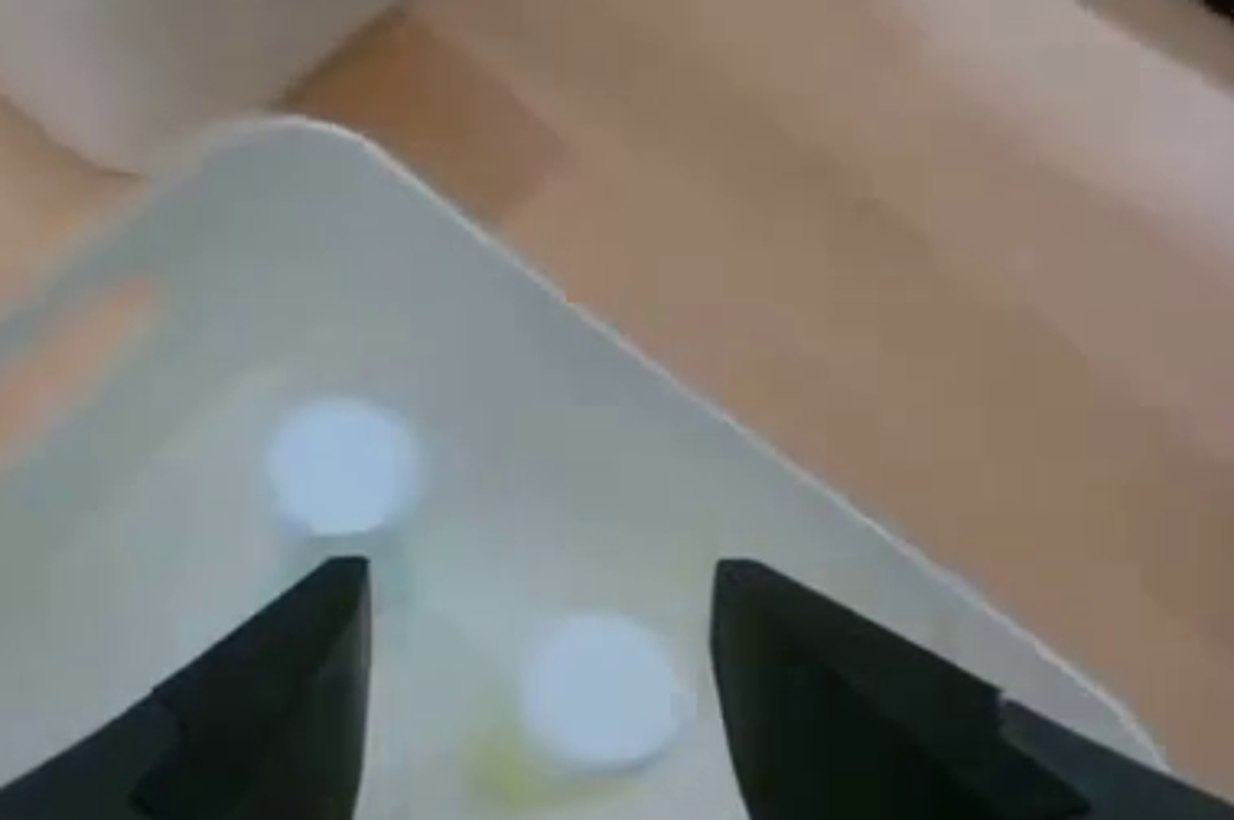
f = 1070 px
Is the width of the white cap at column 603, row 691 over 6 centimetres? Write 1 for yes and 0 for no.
0

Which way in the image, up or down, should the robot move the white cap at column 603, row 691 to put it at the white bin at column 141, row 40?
up

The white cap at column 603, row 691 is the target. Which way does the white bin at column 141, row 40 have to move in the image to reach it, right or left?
right

